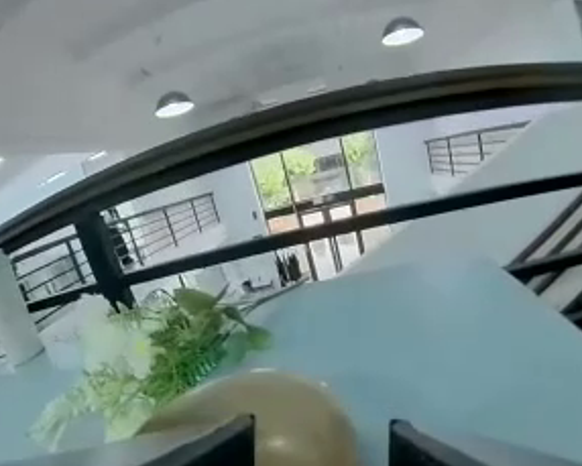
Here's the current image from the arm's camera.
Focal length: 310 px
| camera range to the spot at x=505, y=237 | 188.9 centimetres |
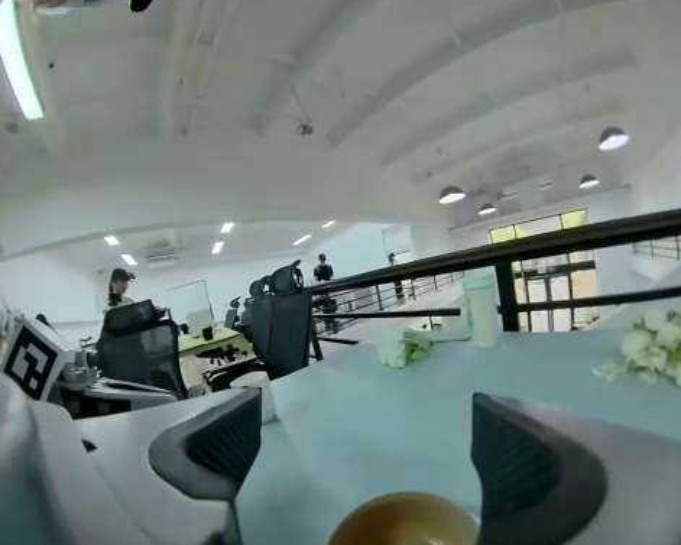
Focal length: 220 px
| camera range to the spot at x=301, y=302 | 101.3 centimetres |
